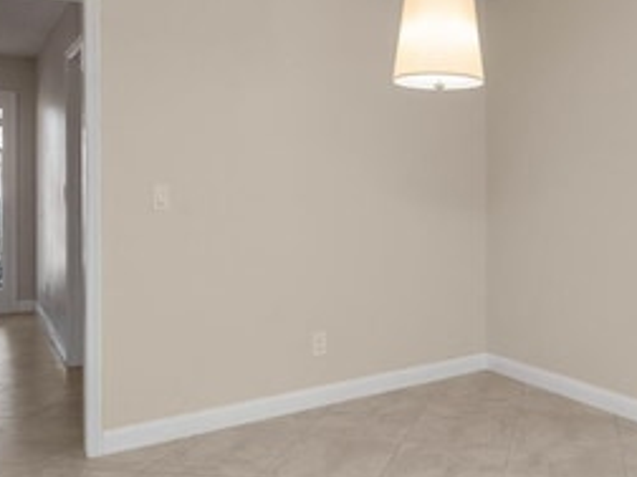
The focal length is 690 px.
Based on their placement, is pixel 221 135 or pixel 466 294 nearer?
pixel 221 135

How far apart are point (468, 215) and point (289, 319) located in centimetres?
133

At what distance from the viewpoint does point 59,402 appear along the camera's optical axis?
4510 mm

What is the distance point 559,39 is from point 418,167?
116 cm

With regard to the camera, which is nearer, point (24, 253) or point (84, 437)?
point (84, 437)

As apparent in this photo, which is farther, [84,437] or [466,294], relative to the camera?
[466,294]

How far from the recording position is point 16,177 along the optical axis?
782 cm

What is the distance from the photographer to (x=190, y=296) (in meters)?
3.71

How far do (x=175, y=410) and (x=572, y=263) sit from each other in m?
2.19

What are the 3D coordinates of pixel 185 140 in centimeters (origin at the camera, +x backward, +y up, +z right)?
(-363, 50, -60)

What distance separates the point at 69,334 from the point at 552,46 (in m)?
3.80

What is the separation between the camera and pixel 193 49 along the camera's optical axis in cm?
361

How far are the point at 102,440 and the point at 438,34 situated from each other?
2381 mm

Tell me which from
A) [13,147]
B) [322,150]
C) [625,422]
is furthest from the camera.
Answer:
[13,147]

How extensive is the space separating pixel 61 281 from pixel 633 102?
4.40 m

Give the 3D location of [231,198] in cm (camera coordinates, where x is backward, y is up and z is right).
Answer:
(-376, 22, -40)

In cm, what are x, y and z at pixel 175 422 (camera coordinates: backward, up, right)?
(-369, -87, -63)

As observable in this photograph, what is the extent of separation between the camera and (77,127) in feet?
17.1

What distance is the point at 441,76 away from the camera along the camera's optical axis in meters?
2.59

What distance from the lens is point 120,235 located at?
11.6 feet

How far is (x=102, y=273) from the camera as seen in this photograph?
3530 mm

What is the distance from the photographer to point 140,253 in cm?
359

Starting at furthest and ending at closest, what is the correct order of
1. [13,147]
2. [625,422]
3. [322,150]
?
[13,147]
[322,150]
[625,422]
